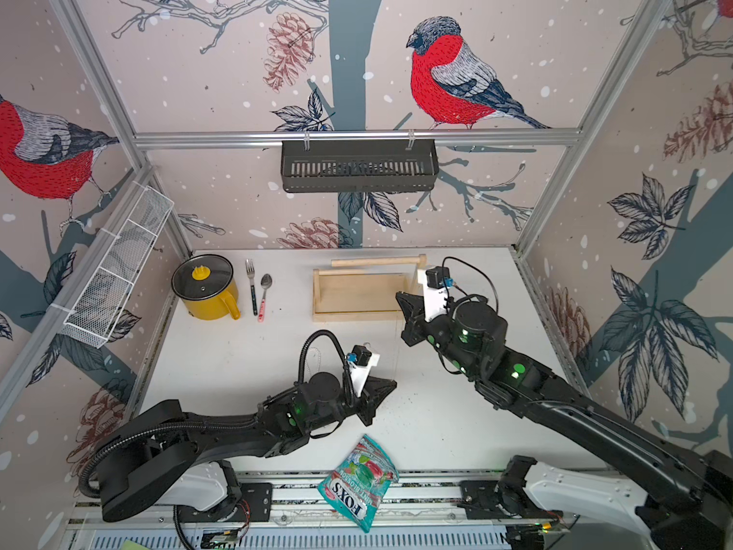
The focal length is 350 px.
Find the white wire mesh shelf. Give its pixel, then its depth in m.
(92, 321), 0.733 m
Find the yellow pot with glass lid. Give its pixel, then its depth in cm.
(208, 286), 97.6 cm
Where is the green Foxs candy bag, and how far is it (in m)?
(369, 463), 0.761 m
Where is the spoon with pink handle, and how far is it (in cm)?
(266, 280), 113.0 cm
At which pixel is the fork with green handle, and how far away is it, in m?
(249, 263), 1.178 m
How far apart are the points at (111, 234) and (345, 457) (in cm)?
73.2
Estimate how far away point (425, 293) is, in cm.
59.4
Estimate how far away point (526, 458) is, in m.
0.68
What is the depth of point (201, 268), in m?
0.98
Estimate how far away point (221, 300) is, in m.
0.96
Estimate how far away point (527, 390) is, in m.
0.49
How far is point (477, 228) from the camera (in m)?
1.22
